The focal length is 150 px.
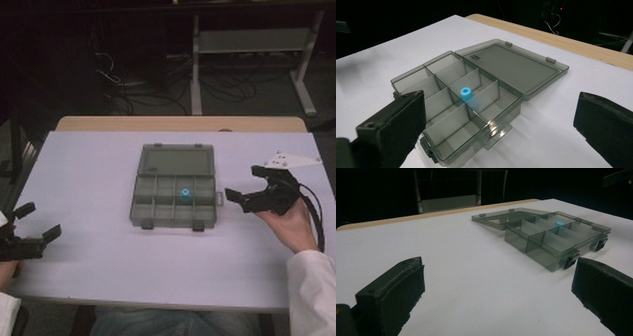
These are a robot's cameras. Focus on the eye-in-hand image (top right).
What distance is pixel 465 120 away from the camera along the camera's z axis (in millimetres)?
227

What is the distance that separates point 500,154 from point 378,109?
0.24 metres

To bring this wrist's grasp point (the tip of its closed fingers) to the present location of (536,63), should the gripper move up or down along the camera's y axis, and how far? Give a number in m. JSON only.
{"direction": "up", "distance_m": 0.049}

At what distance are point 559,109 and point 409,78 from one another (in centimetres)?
27.1

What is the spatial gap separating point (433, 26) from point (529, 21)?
3.455ft

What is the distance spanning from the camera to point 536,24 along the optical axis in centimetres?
133.9

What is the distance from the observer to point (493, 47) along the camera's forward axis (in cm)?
38.5

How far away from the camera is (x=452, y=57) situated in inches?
12.81

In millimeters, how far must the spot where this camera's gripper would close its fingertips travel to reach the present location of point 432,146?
112

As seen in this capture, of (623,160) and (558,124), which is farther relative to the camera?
(558,124)

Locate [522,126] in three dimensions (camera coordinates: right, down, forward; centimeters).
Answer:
(5.5, 6.2, 22.0)

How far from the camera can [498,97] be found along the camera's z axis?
10.17 inches

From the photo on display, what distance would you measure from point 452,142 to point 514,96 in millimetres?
111

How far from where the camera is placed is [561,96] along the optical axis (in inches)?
9.91

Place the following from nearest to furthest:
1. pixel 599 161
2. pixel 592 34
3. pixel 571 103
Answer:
1. pixel 599 161
2. pixel 571 103
3. pixel 592 34

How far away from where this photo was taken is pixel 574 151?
0.19 metres

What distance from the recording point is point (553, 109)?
0.770 ft

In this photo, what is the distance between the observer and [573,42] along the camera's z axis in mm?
402

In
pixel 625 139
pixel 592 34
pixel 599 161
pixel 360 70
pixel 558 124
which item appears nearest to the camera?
pixel 625 139

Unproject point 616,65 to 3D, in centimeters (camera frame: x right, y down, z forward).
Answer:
(26.9, -3.8, 30.9)

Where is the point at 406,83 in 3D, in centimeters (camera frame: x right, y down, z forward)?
(-14.9, 0.0, 29.1)

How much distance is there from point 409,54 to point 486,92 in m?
0.31

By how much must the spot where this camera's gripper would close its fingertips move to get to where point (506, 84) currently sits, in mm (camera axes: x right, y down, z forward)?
(24, -6, 118)

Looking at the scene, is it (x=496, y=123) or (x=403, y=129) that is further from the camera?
(x=496, y=123)

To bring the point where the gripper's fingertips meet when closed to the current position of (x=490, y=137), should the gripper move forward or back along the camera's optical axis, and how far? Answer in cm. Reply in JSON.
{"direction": "forward", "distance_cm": 6.3}

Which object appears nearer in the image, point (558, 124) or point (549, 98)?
point (558, 124)

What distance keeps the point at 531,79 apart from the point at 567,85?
6.3 centimetres
